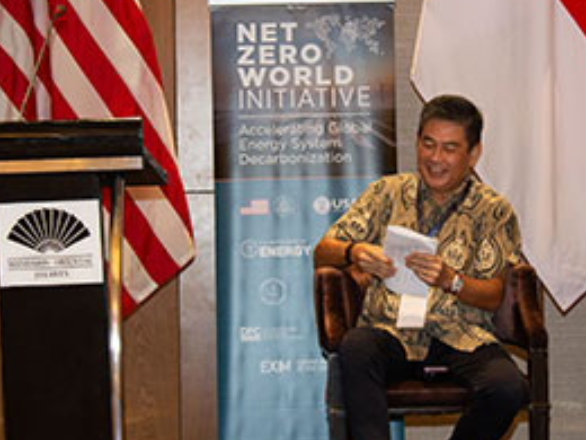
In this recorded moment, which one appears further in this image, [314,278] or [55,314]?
[314,278]

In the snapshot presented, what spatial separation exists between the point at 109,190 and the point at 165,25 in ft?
7.51

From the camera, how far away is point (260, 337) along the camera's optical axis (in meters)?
5.74

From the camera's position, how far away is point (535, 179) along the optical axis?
5.71m

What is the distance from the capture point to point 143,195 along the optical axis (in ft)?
19.0

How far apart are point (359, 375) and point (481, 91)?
4.10 ft

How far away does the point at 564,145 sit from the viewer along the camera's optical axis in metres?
5.71

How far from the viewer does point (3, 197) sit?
12.7 ft

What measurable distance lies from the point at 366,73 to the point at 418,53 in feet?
0.63

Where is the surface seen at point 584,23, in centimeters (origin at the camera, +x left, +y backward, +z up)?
(-95, -570, 64)

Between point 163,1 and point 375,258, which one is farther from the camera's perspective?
point 163,1

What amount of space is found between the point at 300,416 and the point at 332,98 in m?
1.03

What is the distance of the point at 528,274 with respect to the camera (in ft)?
16.7

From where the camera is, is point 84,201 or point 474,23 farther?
point 474,23

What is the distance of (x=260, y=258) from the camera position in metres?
5.72

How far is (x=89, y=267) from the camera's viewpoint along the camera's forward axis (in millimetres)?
3867

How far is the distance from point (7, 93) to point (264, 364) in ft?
3.93

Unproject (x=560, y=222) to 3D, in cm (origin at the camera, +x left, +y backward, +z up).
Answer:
(-87, -573, -1)

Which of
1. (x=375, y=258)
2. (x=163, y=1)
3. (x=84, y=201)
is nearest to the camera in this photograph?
(x=84, y=201)

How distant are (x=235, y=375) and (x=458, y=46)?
50.7 inches

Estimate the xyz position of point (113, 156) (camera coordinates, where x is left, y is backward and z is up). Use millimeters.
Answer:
(384, -3803, 136)

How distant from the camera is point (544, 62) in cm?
573

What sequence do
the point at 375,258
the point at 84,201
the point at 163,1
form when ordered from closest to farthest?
the point at 84,201
the point at 375,258
the point at 163,1
